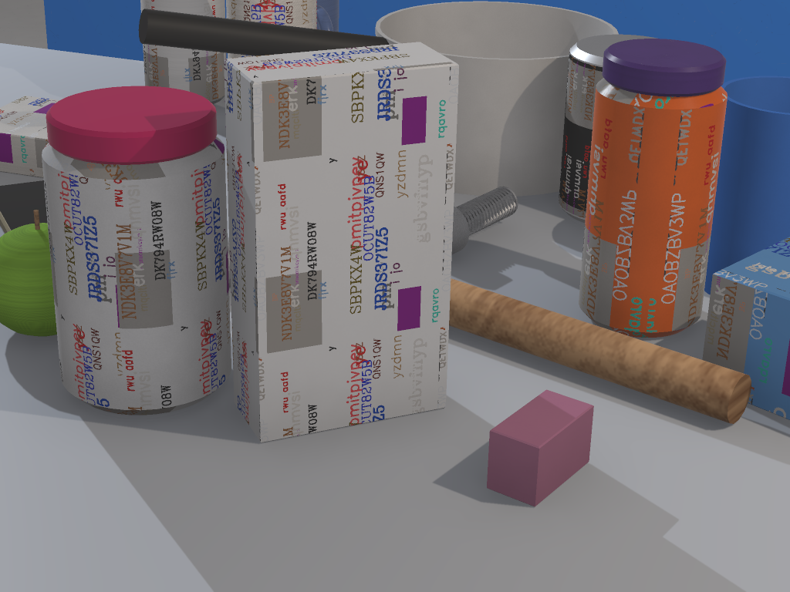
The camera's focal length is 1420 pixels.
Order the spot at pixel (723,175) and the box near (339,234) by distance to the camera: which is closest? The box near (339,234) is the nearer one.
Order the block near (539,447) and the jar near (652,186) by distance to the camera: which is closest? The block is the nearer one.
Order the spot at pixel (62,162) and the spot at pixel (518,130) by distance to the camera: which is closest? The spot at pixel (62,162) is the nearer one.
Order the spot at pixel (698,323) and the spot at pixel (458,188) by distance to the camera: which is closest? The spot at pixel (698,323) is the nearer one.
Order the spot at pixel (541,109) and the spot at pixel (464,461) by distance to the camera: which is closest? The spot at pixel (464,461) is the nearer one.
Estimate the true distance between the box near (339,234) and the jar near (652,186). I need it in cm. The distance is about 18.5 cm.
